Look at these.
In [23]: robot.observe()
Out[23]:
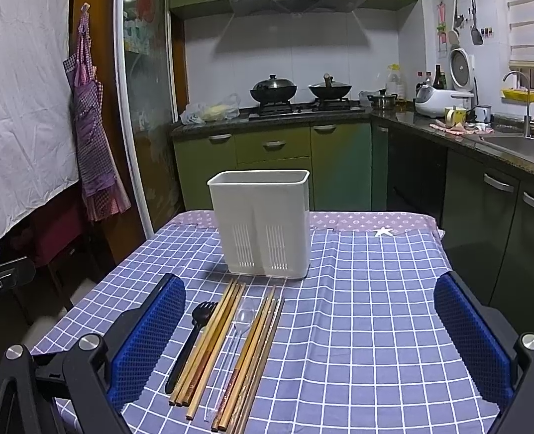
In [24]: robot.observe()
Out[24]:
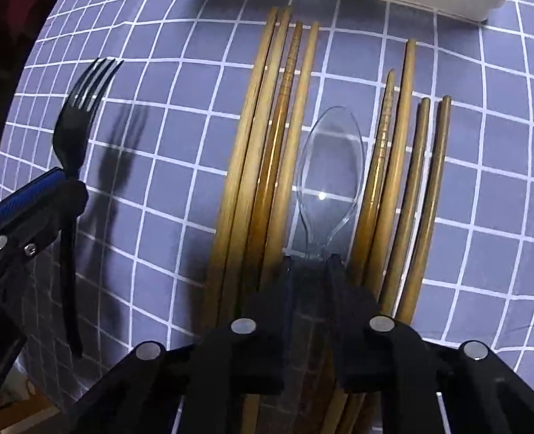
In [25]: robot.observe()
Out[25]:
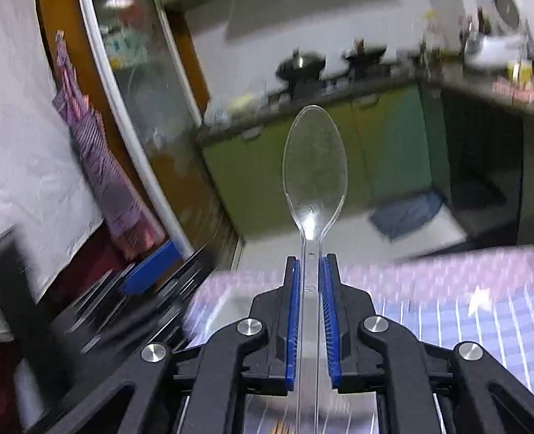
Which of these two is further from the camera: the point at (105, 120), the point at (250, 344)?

the point at (105, 120)

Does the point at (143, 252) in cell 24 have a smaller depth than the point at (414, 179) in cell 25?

yes

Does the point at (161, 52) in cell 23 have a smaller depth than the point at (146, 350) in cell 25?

no

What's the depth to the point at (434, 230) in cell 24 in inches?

around 5.1 inches

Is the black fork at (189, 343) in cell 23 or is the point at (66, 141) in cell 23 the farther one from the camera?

the point at (66, 141) in cell 23

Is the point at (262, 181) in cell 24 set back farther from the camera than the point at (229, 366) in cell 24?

yes

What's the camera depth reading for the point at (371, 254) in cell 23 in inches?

around 20.0 inches

